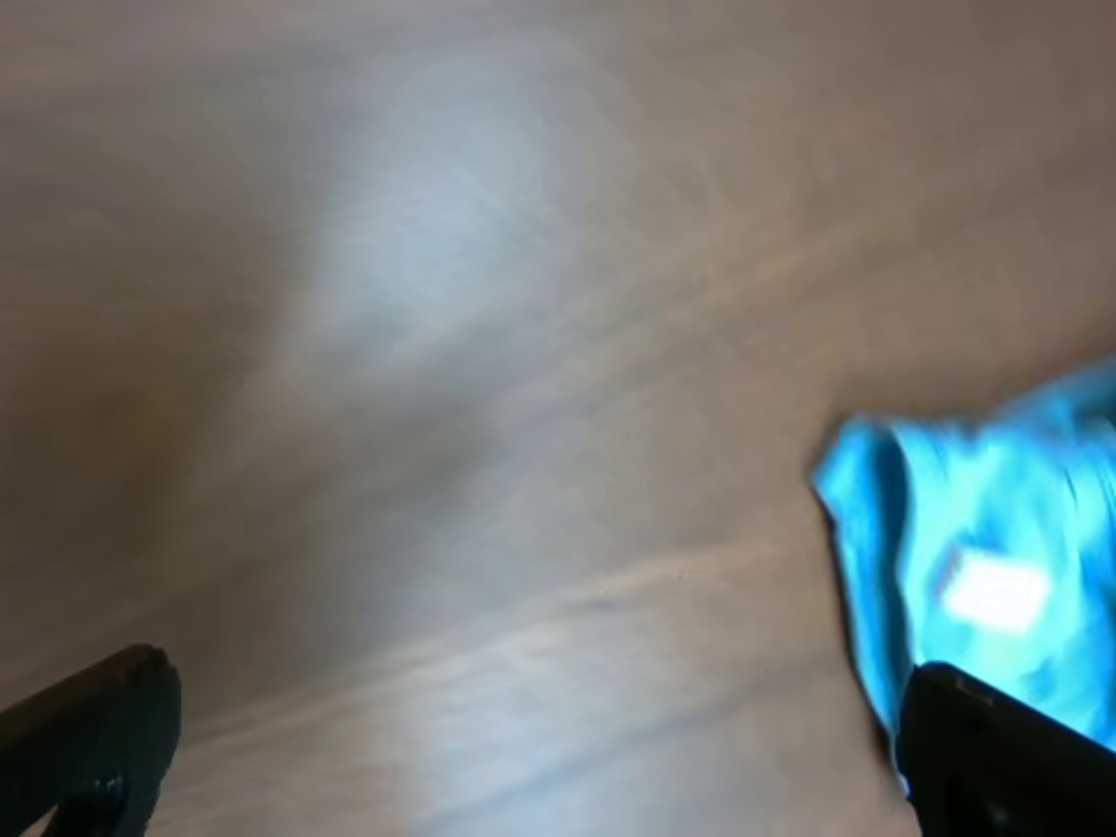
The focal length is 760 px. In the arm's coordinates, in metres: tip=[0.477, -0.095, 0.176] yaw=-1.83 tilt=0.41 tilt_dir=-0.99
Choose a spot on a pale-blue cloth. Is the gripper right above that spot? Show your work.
Pale-blue cloth: at (1112, 484)
Going straight down, the gripper lands at: (397, 438)
Offset right in the picture ≈ 0.308 m
Offset up in the picture ≈ -0.027 m
Picture right, in the arm's axes = (cos(yaw), sin(yaw)) = (cos(-1.83), sin(-1.83)) = (-0.256, -0.967)
Picture up, in the arm's axes = (-sin(yaw), cos(yaw)) = (0.967, -0.256)
Move = offset right · picture right + offset up · picture up = 0.308 · (-0.256, -0.967) + (-0.027) · (0.967, -0.256) = (-0.105, -0.291) m
New position = tip + move = (0.477, -0.095) + (-0.105, -0.291) = (0.372, -0.386) m
Length of the move = √((-0.105)² + (-0.291)²) = 0.309 m
Lined up (within 0.02 m)? 0.309 ≥ 0.02, so no
